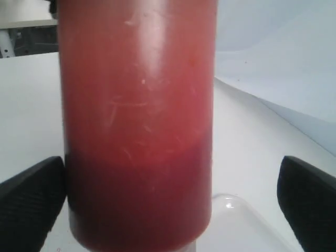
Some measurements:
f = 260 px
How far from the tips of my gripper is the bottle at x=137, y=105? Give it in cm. approximately 5.1 centimetres
